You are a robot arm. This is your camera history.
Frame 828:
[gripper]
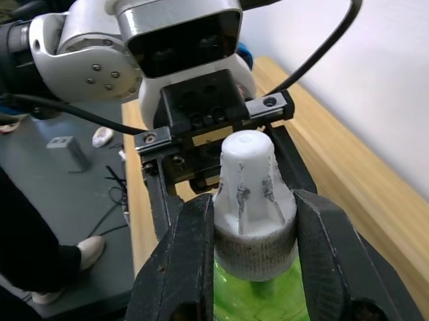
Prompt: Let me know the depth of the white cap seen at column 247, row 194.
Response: 0.09 meters

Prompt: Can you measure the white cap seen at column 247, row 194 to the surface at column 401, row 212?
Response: 0.26 meters

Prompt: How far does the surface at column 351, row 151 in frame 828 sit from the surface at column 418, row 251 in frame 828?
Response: 0.14 meters

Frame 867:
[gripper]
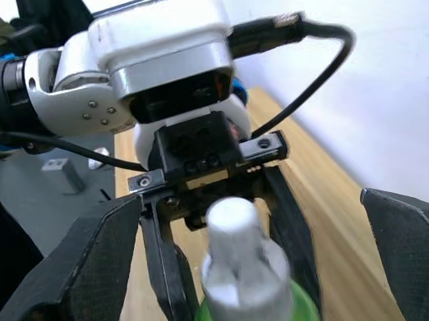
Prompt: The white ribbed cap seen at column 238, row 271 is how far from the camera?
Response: 0.09 meters

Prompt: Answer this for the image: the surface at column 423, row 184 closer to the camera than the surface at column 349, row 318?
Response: No

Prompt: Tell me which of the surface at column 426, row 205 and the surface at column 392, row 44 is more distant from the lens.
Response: The surface at column 392, row 44

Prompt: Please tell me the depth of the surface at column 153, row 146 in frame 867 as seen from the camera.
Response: 0.17 meters

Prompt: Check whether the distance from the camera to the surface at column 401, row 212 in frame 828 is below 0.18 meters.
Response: No

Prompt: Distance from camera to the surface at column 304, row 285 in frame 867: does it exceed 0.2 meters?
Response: No

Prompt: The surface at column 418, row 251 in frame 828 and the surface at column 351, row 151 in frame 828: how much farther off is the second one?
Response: 0.10 meters

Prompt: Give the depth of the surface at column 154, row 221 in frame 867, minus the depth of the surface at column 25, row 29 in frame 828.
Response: -0.06 meters

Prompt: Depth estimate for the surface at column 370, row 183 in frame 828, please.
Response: 0.32 meters

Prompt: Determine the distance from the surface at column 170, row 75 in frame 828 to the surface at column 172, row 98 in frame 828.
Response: 0.01 meters

